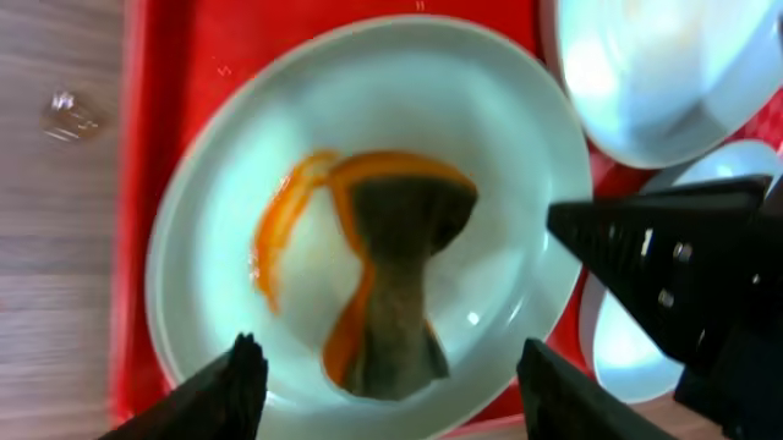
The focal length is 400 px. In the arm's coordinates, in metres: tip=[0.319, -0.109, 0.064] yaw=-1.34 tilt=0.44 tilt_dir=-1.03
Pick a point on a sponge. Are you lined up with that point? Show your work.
Sponge: pixel (398, 281)
Where the gripper would land: (314, 249)
Offset right in the image ~ 0.028 m
Offset up in the image ~ -0.009 m
Image right, in the arm's axes = (cos(yaw), sin(yaw)) = (cos(-1.34), sin(-1.34)) = (0.229, -0.973)
Image up, in the arm's axes = (-sin(yaw), cos(yaw)) = (0.973, 0.229)
Move = offset right * image right + offset up * image up = 0.028 * (0.229, -0.973) + (-0.009) * (0.973, 0.229) = (-0.002, -0.029) m
Target = tip + move = (0.319, -0.109) + (-0.002, -0.029) = (0.317, -0.138) m
Distance to move = sqrt((-0.002)**2 + (-0.029)**2) = 0.029 m
Lined up (within 0.02 m)? 0.029 >= 0.02, so no
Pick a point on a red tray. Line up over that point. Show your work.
Red tray: pixel (160, 73)
Where the gripper would land: (314, 249)
Offset right in the image ~ -0.044 m
Offset up in the image ~ 0.066 m
Image right, in the arm's axes = (cos(yaw), sin(yaw)) = (cos(-1.34), sin(-1.34)) = (0.229, -0.973)
Image up, in the arm's axes = (-sin(yaw), cos(yaw)) = (0.973, 0.229)
Move = offset right * image right + offset up * image up = -0.044 * (0.229, -0.973) + 0.066 * (0.973, 0.229) = (0.054, 0.058) m
Target = tip + move = (0.319, -0.109) + (0.054, 0.058) = (0.373, -0.051) m
Distance to move = sqrt(0.054**2 + 0.058**2) = 0.079 m
Lined up already (within 0.02 m)? 0.079 >= 0.02, so no
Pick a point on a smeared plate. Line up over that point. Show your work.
Smeared plate: pixel (514, 136)
Where the gripper would land: (314, 249)
Offset right in the image ~ 0.089 m
Offset up in the image ~ 0.043 m
Image right, in the arm's axes = (cos(yaw), sin(yaw)) = (cos(-1.34), sin(-1.34)) = (0.229, -0.973)
Image up, in the arm's axes = (-sin(yaw), cos(yaw)) = (0.973, 0.229)
Move = offset right * image right + offset up * image up = 0.089 * (0.229, -0.973) + 0.043 * (0.973, 0.229) = (0.062, -0.077) m
Target = tip + move = (0.319, -0.109) + (0.062, -0.077) = (0.381, -0.186) m
Distance to move = sqrt(0.062**2 + (-0.077)**2) = 0.099 m
Lined up already (within 0.02 m)? 0.099 >= 0.02, so no
